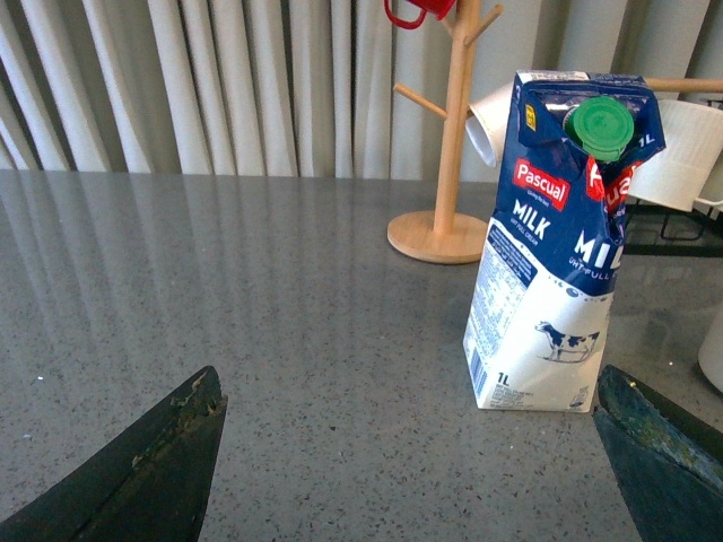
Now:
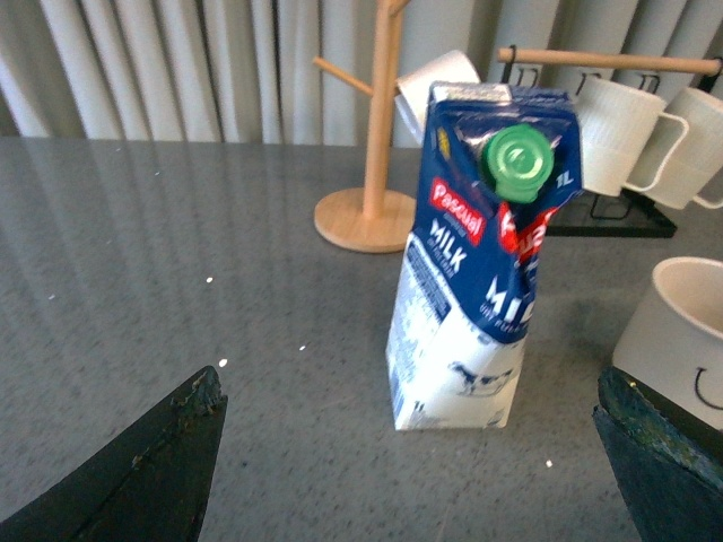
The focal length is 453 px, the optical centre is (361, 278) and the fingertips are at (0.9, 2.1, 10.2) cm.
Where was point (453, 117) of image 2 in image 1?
[539, 94]
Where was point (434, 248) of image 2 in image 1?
[517, 225]
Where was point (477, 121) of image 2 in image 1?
[561, 96]
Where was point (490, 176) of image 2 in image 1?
[577, 138]
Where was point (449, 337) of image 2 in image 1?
[536, 297]
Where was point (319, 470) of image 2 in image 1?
[404, 437]
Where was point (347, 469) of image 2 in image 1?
[432, 438]
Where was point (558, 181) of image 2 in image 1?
[640, 142]
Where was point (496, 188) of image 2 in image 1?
[583, 147]
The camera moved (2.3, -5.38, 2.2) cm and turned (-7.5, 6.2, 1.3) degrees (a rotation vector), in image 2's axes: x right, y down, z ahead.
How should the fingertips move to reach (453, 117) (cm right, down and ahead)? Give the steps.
Match in image 1: (539, 94)
Lens distortion: small
Corrected for the turn = (539, 94) rotated by (7.5, -6.2, -1.3) degrees = (489, 25)
Shift in y = 25 - 117 = -92 px
Pixels from centre = 25 - 278 = -253 px
Depth = (focal length × move down - pixels from centre × move ahead) / shift = (453 × (-5.38) - (-253) × 2.2) / (-92) = (-2437.14 - (-556.6)) / (-92) = -1880.54 / (-92) = 20.4 cm
Right of the camera = (x - centre x) × depth / focal length = (453 - 361) × 20.4 / 453 = 4.1 cm
Down from the camera = (y - centre y) × depth / focal length = (117 - 278) × 20.4 / 453 = -7.3 cm
From the fingertips = (right, down, depth) - fingertips = (4.1, -7.3, 20.4) - (0.9, 2.1, 10.2) = (3.2, -9.4, 10.2) cm
Between the fingers? no
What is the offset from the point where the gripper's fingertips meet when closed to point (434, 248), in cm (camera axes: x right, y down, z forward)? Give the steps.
Match in image 1: (517, 225)
Lens distortion: small
Corrected for the turn = (517, 225) rotated by (7.5, -6.2, -1.3) degrees = (465, 163)
Shift in y = 163 - 248 = -85 px
Pixels from centre = 163 - 278 = -115 px
Depth = (focal length × move down - pixels from centre × move ahead) / shift = (453 × (-5.38) - (-115) × 2.2) / (-85) = (-2437.14 - (-253)) / (-85) = -2184.14 / (-85) = 25.7 cm
Right of the camera = (x - centre x) × depth / focal length = (434 - 361) × 25.7 / 453 = 4.1 cm
Down from the camera = (y - centre y) × depth / focal length = (248 - 278) × 25.7 / 453 = -1.7 cm
From the fingertips = (right, down, depth) - fingertips = (4.1, -1.7, 25.7) - (0.9, 2.1, 10.2) = (3.2, -3.8, 15.5) cm
Between the fingers? no
